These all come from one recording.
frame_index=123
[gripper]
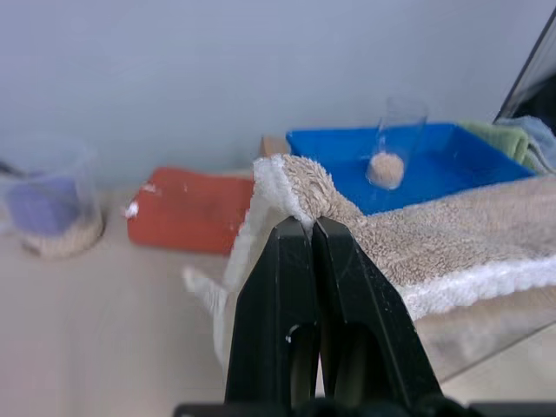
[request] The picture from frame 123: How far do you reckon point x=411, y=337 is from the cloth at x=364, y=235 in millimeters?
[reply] 58
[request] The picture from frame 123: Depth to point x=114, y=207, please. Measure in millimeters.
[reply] 457
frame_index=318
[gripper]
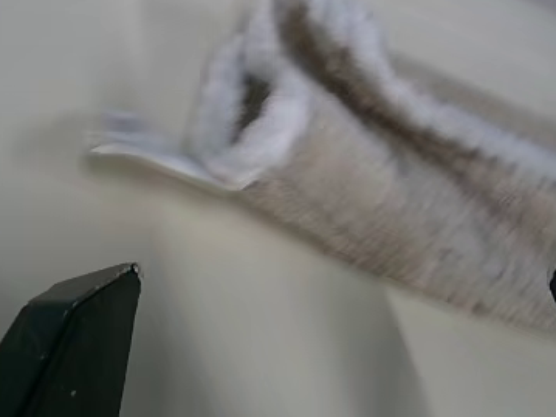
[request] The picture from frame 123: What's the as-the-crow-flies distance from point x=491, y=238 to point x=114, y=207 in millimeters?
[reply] 443
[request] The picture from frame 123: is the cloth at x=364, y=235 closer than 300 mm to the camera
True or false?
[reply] True
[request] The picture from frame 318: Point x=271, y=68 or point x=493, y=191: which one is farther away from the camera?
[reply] point x=493, y=191
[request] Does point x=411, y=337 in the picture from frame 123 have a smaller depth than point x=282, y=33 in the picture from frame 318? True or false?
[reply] True
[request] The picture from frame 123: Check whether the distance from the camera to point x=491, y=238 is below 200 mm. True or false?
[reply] True
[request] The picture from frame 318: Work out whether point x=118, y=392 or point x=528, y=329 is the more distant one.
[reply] point x=528, y=329
